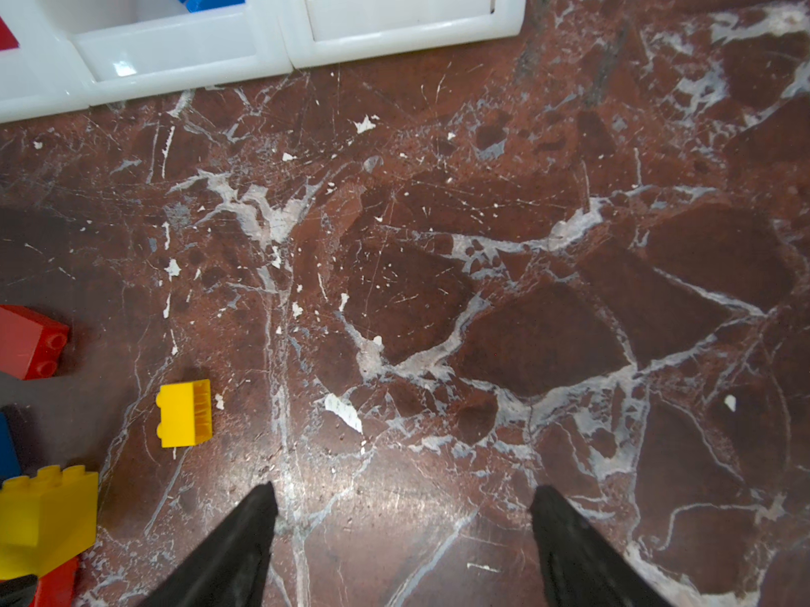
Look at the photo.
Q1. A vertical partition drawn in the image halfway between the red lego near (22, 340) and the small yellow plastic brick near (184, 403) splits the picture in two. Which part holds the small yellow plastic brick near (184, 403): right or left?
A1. Right.

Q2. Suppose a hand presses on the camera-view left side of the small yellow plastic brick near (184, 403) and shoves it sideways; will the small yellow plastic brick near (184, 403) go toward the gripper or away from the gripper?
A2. Toward the gripper.

